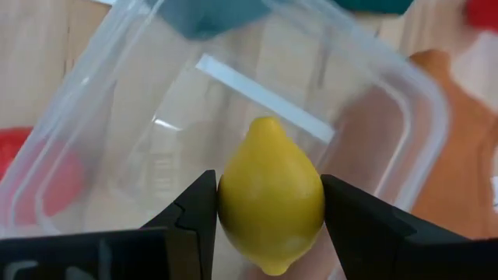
Q: Now determine: the yellow lemon @ (270, 198) or the spot at pixel (93, 202), which is farther from the camera? Tell me briefly.
A: the spot at pixel (93, 202)
Q: what is distance of the spot at pixel (207, 185) to the camera
Answer in mm. Roughly is fine. Answer in a sentence.
A: It's roughly 89 millimeters from the lens.
Q: Which is farther away in this picture, the spot at pixel (352, 129) or the spot at pixel (373, 219)? Answer in a sentence.
A: I think the spot at pixel (352, 129).
